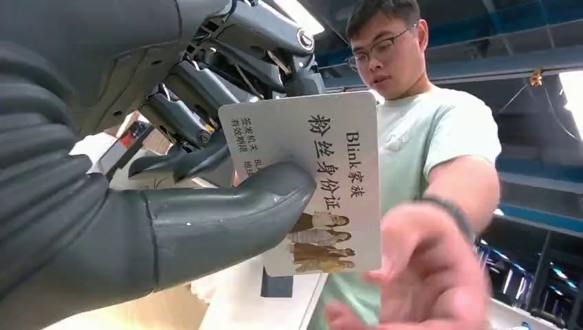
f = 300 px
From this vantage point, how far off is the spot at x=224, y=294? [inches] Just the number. 17.5
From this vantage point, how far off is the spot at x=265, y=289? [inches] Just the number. 16.6
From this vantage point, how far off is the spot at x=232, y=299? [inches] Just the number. 17.8
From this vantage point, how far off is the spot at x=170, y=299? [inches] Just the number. 23.0
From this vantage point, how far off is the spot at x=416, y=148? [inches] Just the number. 24.3
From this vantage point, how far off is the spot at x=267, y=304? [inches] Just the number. 19.1
